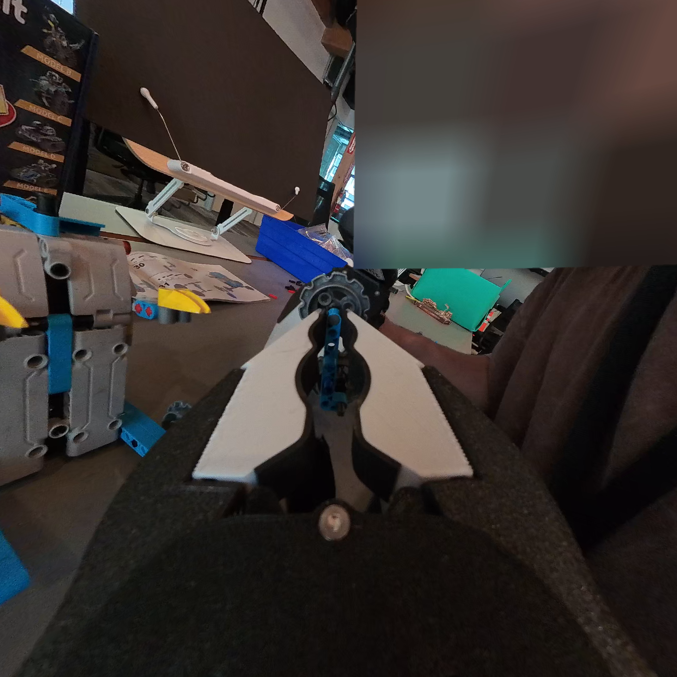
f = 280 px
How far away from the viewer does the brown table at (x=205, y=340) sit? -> Roughly 0.316 m.
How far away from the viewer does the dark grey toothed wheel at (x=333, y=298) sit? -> Roughly 0.149 m.
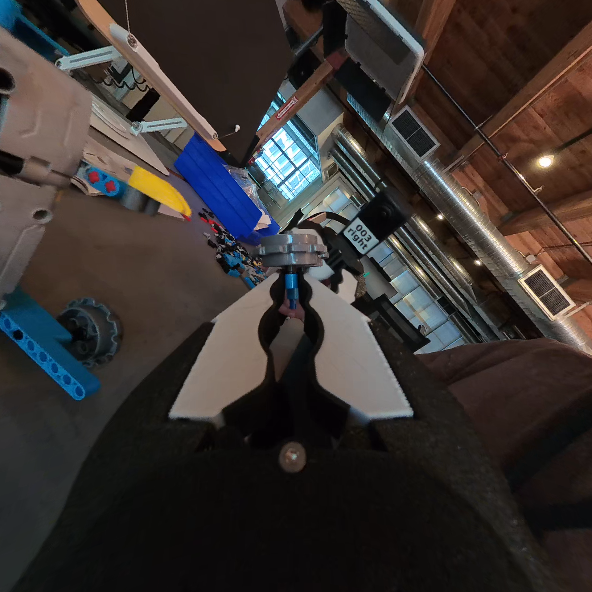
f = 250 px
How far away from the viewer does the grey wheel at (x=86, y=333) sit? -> Roughly 0.136 m.
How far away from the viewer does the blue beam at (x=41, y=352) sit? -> Roughly 0.115 m.
